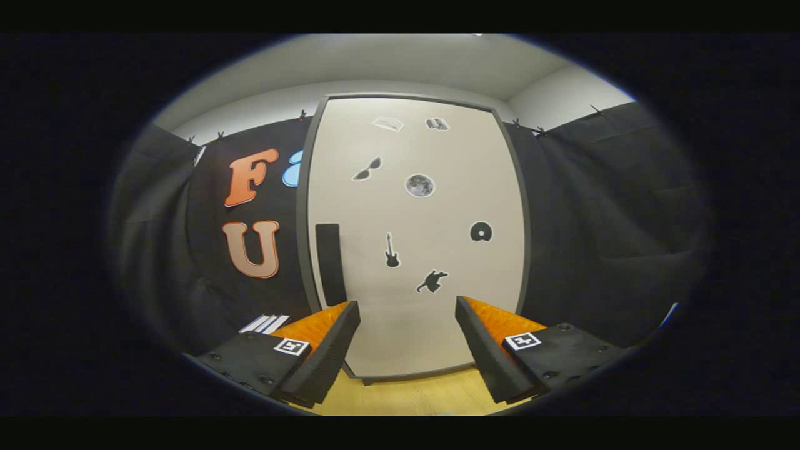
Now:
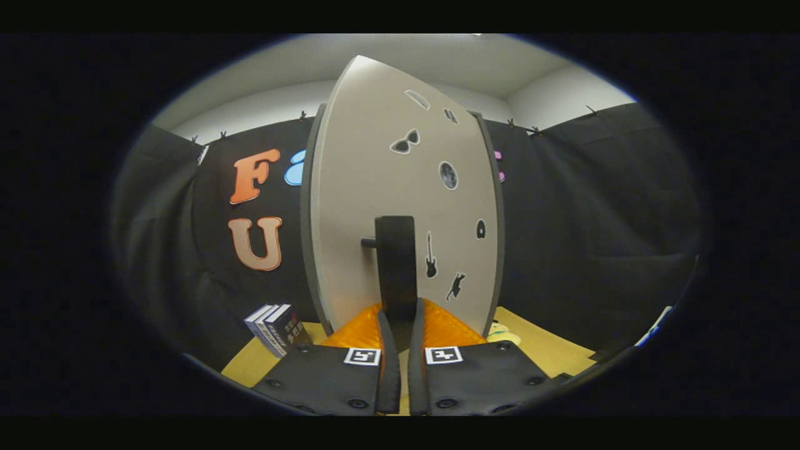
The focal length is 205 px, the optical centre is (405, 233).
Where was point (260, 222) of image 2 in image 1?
[256, 227]
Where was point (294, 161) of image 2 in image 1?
[292, 161]
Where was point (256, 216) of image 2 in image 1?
[252, 220]
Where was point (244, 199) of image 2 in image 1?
[239, 202]
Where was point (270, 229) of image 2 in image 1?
[266, 234]
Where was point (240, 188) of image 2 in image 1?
[235, 190]
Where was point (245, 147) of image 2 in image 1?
[242, 148]
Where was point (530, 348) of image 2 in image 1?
hidden
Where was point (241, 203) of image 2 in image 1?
[236, 206]
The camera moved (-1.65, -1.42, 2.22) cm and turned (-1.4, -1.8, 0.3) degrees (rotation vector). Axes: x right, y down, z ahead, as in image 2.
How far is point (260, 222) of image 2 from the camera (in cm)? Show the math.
Match in image 1: (256, 227)
Lens distortion: too large to triangulate
Depth by eye ~ 74.7 cm
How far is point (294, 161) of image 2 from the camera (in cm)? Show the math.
Match in image 1: (292, 161)
Lens distortion: too large to triangulate
Depth by eye ~ 75.3 cm
